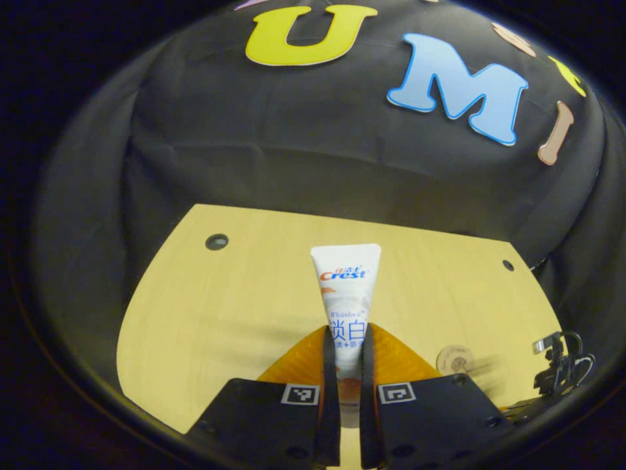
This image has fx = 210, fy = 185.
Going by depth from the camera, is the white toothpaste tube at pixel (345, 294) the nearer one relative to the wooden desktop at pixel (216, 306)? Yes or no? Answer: Yes.
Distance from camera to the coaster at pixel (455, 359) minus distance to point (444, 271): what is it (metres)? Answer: About -0.206m.
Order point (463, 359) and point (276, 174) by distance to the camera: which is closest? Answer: Point (463, 359).
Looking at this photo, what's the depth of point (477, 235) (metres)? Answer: About 0.611m.
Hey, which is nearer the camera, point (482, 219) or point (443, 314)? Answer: Point (443, 314).
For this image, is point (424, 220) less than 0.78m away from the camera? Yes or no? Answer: Yes.
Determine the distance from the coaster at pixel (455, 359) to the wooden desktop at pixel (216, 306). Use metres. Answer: About 0.496m.
